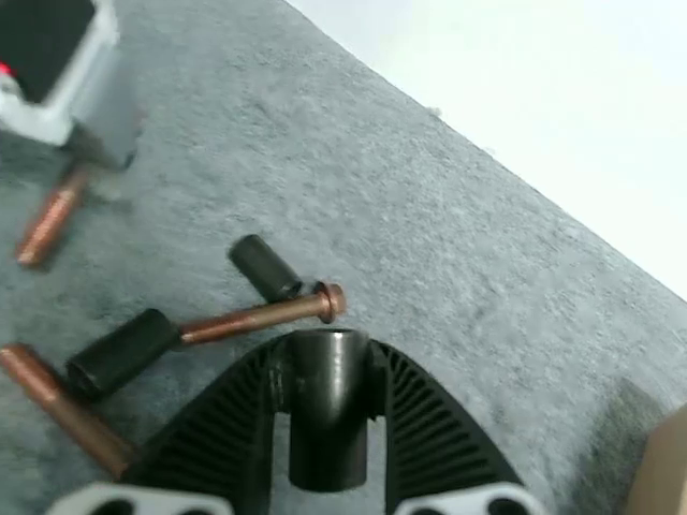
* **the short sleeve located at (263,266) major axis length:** 4 centimetres
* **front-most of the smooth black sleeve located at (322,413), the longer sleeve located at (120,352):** the smooth black sleeve
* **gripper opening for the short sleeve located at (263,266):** 2 centimetres
